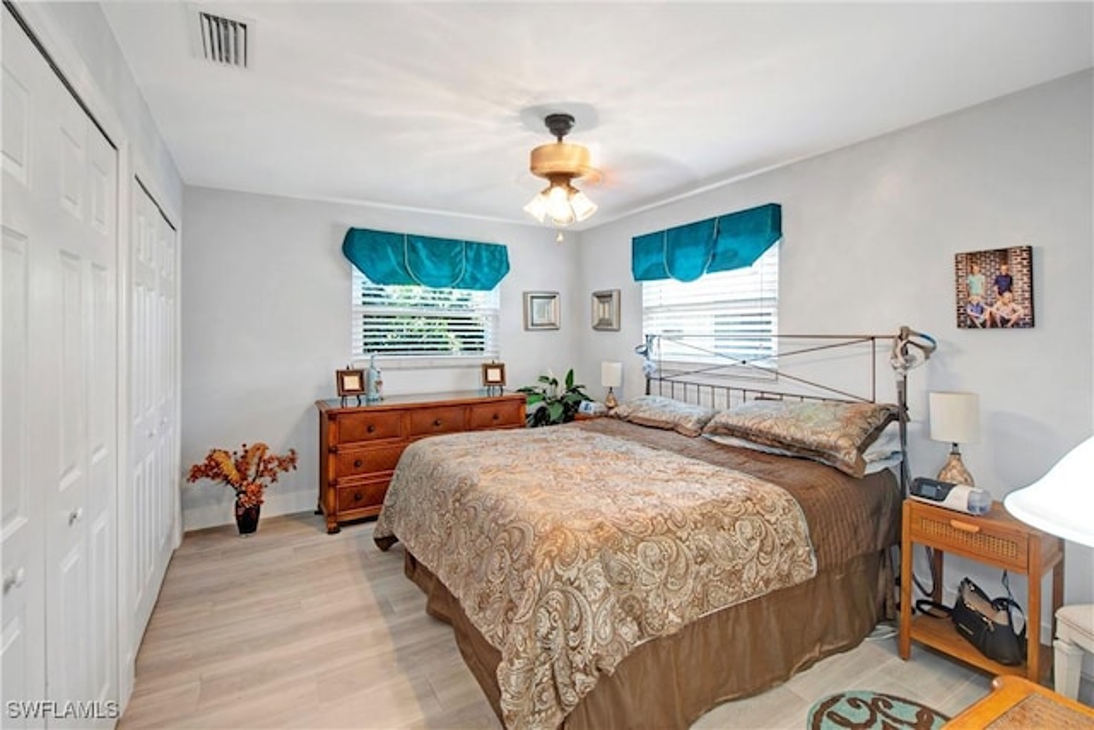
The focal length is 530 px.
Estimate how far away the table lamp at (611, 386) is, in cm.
444.3
